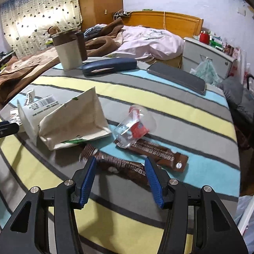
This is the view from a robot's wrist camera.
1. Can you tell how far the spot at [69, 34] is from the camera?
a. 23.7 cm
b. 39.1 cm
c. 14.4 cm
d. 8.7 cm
a.
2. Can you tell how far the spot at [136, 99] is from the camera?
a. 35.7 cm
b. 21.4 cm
b.
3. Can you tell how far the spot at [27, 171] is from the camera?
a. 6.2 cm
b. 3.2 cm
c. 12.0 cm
c.
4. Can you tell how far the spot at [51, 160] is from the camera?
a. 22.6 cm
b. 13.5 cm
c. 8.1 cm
b.
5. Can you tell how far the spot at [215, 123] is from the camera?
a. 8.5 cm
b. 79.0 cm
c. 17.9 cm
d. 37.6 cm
c.
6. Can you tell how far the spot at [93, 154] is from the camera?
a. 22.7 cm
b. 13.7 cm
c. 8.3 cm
b.
